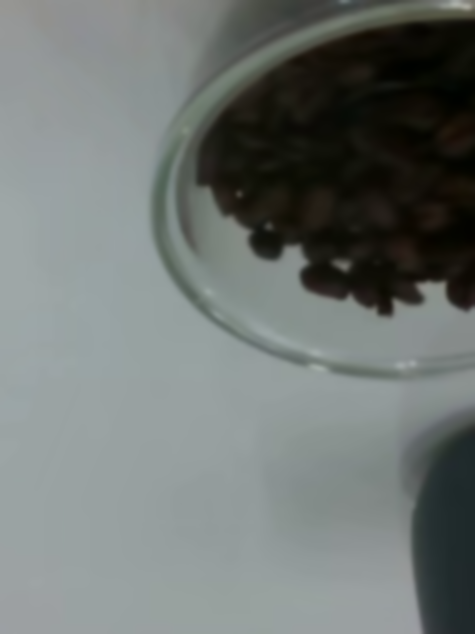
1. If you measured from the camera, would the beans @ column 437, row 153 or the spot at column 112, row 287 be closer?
The beans @ column 437, row 153
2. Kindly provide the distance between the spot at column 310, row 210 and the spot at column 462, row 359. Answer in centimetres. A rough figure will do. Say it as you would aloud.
Five centimetres
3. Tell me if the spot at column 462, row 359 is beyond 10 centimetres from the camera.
Yes
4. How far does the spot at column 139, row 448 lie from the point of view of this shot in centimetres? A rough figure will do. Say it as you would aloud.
Forty centimetres
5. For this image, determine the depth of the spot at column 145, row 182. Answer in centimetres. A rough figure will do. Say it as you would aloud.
Thirty centimetres
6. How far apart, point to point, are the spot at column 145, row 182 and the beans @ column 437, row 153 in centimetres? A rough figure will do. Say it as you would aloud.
Twelve centimetres
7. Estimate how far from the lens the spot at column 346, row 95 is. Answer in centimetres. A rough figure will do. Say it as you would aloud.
Nineteen centimetres
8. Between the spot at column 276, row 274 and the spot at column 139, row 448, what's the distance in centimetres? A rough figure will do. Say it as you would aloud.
Nineteen centimetres
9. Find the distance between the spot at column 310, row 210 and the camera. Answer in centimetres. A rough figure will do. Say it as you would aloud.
Twenty-one centimetres
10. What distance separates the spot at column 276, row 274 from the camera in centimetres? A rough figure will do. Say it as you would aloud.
Twenty-two centimetres
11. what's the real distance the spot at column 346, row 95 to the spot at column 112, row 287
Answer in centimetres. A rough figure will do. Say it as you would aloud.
Fifteen centimetres
